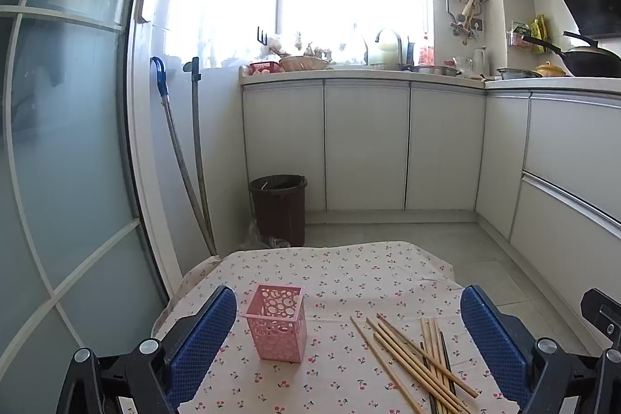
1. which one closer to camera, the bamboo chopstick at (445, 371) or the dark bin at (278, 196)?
The closer one is the bamboo chopstick.
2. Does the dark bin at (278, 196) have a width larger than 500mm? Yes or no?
no
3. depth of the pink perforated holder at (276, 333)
The camera is 35.3cm from the pink perforated holder at (276, 333).
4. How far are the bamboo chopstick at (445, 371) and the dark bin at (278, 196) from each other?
Roughly 91.6cm.
